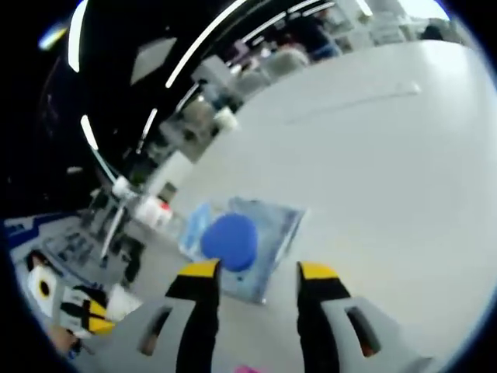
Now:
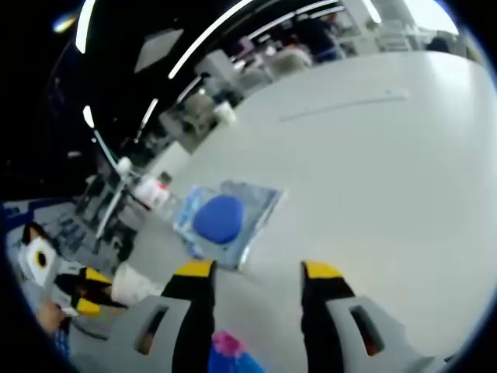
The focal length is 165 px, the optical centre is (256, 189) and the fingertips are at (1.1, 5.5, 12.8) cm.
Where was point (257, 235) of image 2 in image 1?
[278, 267]
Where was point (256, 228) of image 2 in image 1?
[277, 260]
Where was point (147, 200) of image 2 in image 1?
[149, 222]
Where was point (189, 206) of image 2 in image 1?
[195, 225]
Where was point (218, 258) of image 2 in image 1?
[233, 288]
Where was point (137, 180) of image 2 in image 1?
[137, 200]
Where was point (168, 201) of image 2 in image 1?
[172, 221]
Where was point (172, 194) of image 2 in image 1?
[175, 214]
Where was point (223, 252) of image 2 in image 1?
[238, 282]
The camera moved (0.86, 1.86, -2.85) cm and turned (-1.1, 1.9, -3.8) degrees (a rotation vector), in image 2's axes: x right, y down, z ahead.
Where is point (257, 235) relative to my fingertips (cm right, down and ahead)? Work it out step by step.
In image 1: (278, 267)
Lens distortion: too large to triangulate
Depth by eye: about 18.0 cm
Right of the camera: about 0.2 cm
Down from the camera: about 5.2 cm
Offset = (right, down, depth) - fingertips = (0.2, 5.2, 18.0) - (1.1, 5.5, 12.8) = (-0.9, -0.3, 5.2) cm
Would closing now pinch that exact spot? no
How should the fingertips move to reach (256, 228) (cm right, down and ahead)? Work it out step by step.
In image 1: (277, 260)
Lens distortion: too large to triangulate
Depth by eye: about 16.6 cm
Right of the camera = (x - centre x) * depth / focal length = (256 - 256) * 16.6 / 165 = 0.0 cm
Down from the camera = (y - centre y) * depth / focal length = (228 - 189) * 16.6 / 165 = 3.9 cm
Offset = (right, down, depth) - fingertips = (0.0, 3.9, 16.6) - (1.1, 5.5, 12.8) = (-1.1, -1.6, 3.8) cm
Would closing now pinch that exact spot? no
